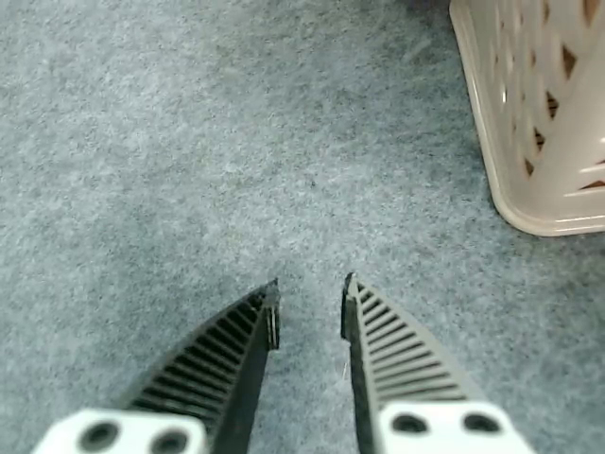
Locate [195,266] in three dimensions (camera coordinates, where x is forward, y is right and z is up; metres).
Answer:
(0.187, -0.046, -0.018)

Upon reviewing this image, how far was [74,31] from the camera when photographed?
28.7 centimetres

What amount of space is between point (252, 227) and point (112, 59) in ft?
0.525

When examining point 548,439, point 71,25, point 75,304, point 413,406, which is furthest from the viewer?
point 71,25

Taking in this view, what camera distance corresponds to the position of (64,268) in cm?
20.4

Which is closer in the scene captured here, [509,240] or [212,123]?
[509,240]

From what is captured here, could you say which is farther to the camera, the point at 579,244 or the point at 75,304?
the point at 75,304

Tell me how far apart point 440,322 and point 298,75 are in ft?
0.462

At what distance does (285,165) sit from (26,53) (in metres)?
0.220

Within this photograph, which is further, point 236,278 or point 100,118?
point 100,118

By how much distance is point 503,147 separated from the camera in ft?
0.528

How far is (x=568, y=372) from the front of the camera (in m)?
0.137

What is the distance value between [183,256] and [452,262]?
0.370 ft

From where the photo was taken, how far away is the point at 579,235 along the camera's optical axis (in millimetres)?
154

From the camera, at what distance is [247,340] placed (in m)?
0.106

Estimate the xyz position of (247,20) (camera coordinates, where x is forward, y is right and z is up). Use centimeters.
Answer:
(25.0, -3.1, 12.0)

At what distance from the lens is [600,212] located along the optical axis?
0.145 metres

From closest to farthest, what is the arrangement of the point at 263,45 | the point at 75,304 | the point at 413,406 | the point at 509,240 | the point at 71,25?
the point at 413,406 → the point at 509,240 → the point at 75,304 → the point at 263,45 → the point at 71,25

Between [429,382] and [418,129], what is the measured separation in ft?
0.435

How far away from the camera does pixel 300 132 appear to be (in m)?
0.204

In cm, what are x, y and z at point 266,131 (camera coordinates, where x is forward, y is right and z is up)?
(21.0, -1.7, 4.6)

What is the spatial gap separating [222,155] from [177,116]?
0.041m

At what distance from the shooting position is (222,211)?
7.70 inches
